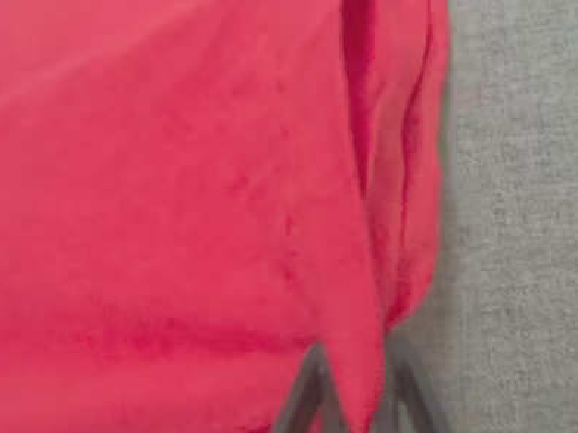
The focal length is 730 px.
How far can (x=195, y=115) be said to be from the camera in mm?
155

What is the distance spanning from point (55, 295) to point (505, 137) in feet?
0.313

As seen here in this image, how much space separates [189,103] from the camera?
15.6 cm

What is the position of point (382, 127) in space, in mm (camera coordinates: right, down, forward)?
(19, -18, 149)

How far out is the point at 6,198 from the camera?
0.516 feet

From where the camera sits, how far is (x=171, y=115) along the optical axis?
156 millimetres

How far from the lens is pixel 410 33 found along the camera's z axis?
0.548 feet

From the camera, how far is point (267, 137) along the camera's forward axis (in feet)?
0.484

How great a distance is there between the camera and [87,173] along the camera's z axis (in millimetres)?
156

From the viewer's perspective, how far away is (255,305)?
0.131 meters

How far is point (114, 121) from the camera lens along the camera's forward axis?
159 mm

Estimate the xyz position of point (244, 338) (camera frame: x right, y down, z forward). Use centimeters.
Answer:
(-0.8, 2.2, 13.0)

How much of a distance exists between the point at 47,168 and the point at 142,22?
5.4 centimetres

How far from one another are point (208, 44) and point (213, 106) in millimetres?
14

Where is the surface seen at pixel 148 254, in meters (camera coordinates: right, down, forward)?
(-0.026, 0.007, 0.144)

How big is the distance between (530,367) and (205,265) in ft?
0.207
